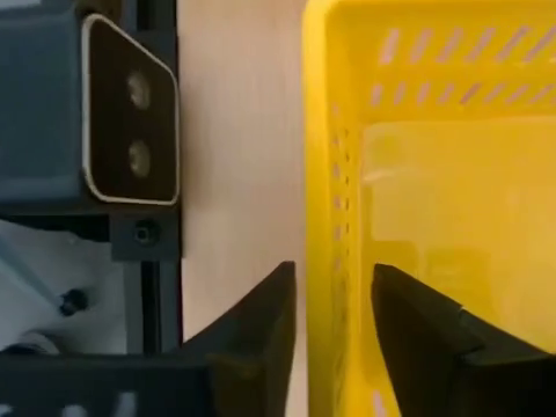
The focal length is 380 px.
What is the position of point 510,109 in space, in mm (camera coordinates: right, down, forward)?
(74, -32, 114)

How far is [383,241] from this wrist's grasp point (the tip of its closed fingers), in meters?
0.03

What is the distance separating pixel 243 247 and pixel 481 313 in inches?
3.26

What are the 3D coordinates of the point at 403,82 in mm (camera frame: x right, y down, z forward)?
(34, -34, 99)

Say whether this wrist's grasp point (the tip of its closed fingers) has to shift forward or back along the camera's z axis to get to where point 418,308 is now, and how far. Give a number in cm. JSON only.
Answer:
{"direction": "back", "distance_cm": 3.6}

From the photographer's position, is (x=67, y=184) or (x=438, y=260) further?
(x=438, y=260)

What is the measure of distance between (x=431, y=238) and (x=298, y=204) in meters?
0.05

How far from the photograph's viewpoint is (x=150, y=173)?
108 millimetres

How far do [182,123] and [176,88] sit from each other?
0.01m

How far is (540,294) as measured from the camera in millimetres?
118

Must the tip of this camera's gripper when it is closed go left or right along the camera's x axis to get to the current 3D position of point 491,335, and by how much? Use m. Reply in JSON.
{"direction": "right", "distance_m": 0.019}

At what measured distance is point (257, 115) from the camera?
126mm

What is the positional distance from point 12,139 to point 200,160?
0.05m

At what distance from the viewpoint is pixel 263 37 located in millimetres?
126

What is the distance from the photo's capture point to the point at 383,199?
0.12 m

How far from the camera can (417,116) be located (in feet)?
0.39

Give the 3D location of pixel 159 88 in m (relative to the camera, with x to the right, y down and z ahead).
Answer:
(-0.035, -0.035, 0.112)

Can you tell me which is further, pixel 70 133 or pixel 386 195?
pixel 386 195

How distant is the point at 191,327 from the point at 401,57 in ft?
0.34

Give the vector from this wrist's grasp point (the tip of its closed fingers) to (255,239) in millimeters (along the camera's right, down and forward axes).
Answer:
(-25, -9, 18)

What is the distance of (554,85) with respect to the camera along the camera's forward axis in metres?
0.10

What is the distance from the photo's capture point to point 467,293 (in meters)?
0.12

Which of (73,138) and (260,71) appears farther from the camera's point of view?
(260,71)

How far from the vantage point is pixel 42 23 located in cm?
8.2
